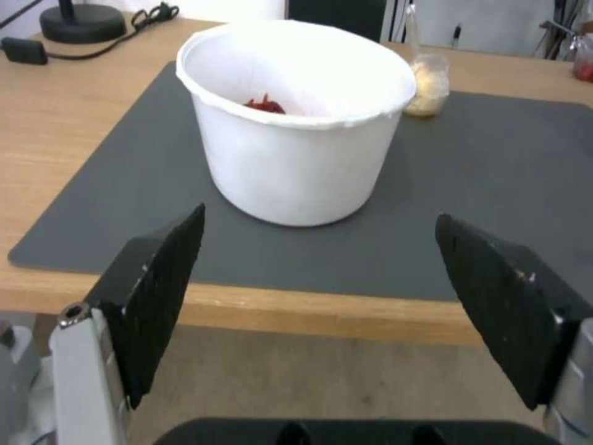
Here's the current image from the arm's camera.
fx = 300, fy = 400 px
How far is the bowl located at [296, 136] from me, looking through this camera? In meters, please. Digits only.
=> 0.219
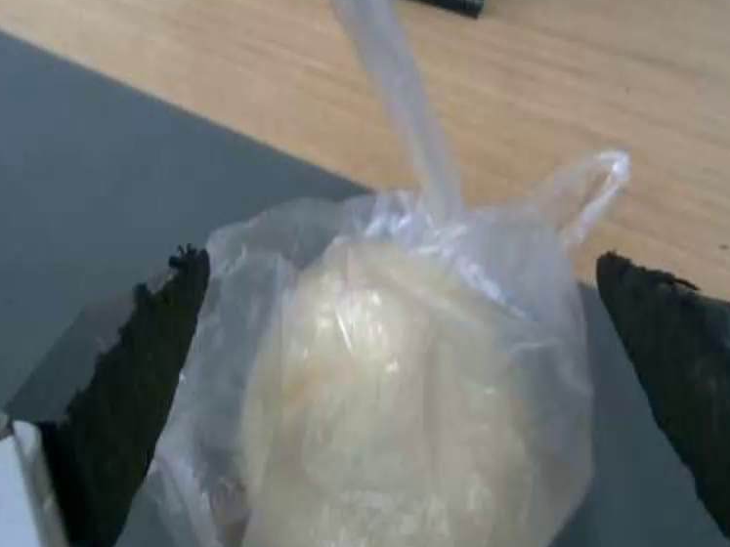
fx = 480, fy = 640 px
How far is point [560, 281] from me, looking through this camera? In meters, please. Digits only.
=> 0.170
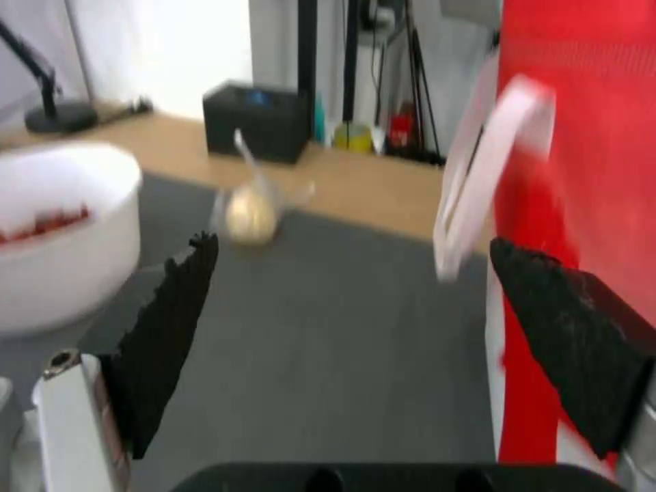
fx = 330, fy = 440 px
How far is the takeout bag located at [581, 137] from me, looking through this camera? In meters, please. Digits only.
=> 0.153
